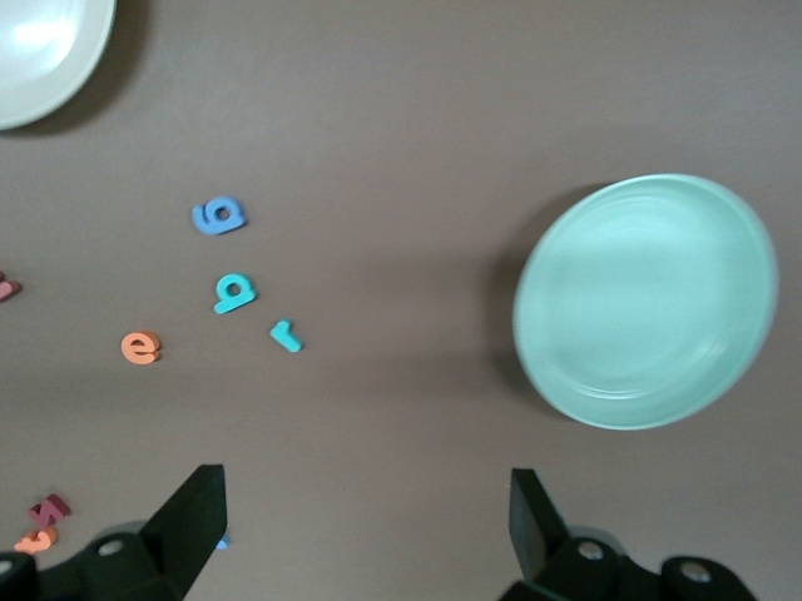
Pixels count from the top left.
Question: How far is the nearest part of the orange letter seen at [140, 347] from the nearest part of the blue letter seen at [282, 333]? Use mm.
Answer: 87

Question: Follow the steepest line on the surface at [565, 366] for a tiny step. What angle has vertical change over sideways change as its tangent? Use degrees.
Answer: 13

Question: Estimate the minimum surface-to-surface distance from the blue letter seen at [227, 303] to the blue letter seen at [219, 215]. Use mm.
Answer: 30

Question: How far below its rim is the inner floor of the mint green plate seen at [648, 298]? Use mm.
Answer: 19

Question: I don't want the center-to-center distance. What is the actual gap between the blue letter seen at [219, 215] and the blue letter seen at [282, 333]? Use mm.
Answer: 75

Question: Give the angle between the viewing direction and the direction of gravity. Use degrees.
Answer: 14

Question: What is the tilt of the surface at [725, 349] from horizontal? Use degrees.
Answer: 33

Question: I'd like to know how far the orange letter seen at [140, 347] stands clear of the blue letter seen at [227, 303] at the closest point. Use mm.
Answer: 53

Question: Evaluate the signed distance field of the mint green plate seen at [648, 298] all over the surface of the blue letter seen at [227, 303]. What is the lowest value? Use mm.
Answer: 191

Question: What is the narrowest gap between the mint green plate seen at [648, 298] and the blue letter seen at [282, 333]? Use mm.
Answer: 161

